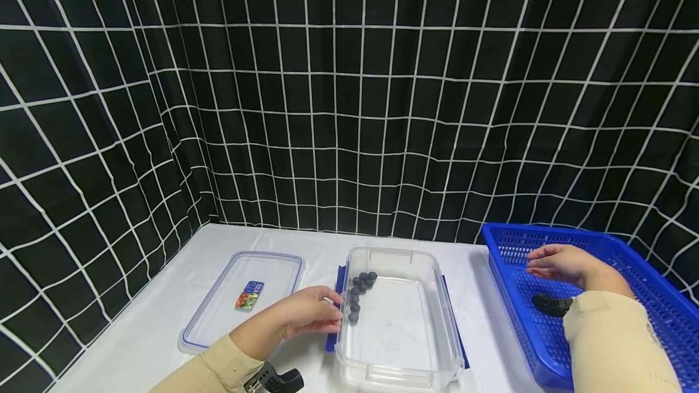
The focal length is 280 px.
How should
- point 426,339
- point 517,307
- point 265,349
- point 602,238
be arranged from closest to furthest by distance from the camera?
point 265,349 < point 517,307 < point 426,339 < point 602,238

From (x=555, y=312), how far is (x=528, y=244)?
0.768ft

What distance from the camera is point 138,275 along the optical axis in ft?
1.834

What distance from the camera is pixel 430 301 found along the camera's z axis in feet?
1.829

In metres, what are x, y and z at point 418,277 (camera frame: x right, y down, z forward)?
(0.178, 0.186, 0.600)

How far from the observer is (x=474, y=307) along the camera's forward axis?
21.79 inches

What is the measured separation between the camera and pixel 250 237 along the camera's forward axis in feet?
2.435

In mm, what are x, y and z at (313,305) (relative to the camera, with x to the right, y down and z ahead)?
(-29, 175, 415)

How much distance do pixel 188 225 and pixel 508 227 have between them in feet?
2.427

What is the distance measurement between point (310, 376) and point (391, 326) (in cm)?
16.6

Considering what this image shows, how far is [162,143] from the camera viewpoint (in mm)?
562

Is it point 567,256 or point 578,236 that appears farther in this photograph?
point 578,236

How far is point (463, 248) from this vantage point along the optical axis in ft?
2.290

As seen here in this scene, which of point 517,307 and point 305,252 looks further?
point 305,252

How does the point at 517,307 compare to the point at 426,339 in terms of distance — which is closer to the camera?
the point at 517,307

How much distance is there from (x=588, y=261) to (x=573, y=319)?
111mm

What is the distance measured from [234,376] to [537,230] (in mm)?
645

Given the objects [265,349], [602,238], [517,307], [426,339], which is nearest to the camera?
[265,349]

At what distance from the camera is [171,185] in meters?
0.620

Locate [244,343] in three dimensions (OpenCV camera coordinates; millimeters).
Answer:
(-112, 203, 357)

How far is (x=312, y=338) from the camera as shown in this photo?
496mm

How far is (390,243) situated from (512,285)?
306mm

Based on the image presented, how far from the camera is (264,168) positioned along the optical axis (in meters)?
0.686
